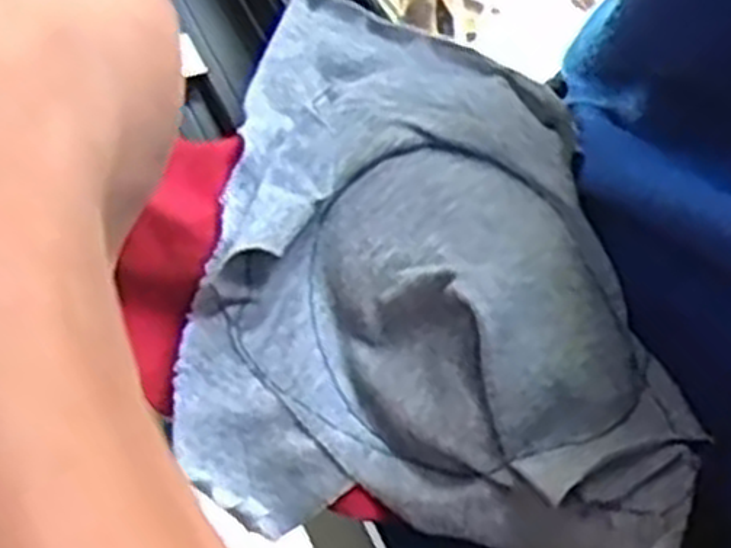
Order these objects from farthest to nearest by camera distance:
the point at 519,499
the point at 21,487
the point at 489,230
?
the point at 489,230 → the point at 519,499 → the point at 21,487

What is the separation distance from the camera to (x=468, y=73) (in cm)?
29.4

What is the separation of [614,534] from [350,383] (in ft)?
0.233

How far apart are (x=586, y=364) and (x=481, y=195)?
5.1 centimetres

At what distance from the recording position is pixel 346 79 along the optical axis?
293 mm

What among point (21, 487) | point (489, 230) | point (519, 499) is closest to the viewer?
point (21, 487)

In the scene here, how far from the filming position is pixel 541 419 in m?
0.234

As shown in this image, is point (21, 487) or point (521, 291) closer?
point (21, 487)

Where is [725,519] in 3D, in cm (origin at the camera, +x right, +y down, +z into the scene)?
(7.3, 5.0, 22.3)

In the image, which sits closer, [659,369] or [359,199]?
[659,369]

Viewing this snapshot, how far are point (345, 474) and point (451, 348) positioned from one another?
38mm

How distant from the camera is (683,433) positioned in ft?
0.766

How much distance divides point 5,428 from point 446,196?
0.619 feet

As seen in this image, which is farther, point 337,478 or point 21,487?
point 337,478

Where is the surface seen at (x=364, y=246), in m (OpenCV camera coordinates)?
(0.000, -0.007, 0.265)

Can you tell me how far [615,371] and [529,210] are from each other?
0.158 ft

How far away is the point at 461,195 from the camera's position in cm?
26.5

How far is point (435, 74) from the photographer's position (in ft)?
0.954

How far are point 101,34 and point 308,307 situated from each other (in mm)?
157

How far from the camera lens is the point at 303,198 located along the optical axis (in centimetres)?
26.4

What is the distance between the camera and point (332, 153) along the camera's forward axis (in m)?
0.272

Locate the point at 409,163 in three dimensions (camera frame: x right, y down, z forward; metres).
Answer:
(0.011, -0.028, 0.272)

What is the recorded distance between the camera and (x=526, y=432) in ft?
0.765
